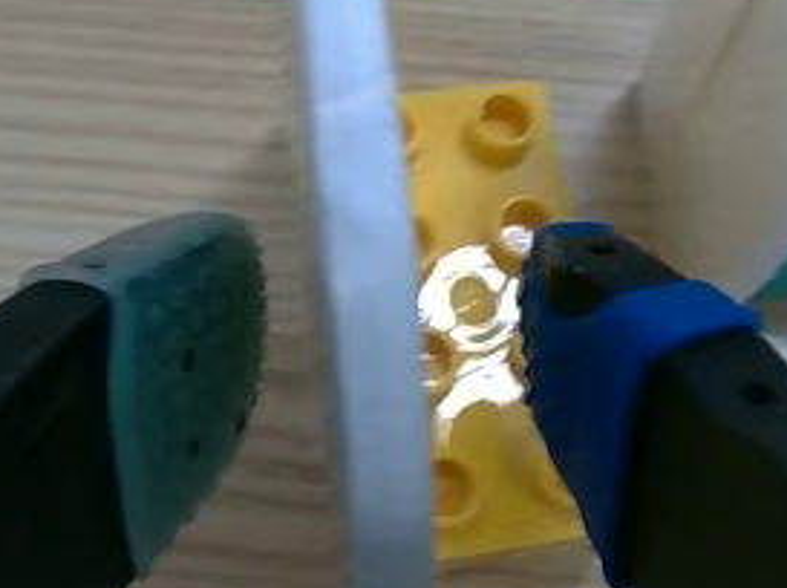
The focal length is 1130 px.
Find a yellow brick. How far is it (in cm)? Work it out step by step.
Position in the image: (479, 139)
Edges: (477, 89), (514, 548)
Apparent span = sqrt((514 - 477)**2 + (548 - 89)**2) = 460 px
True span ~ 6.7 cm
Depth = focal length * true span / apparent span = 1130 * 6.7 / 460 = 16.5 cm
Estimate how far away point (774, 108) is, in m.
0.127
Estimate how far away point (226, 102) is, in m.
0.181
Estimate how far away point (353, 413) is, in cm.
7.2
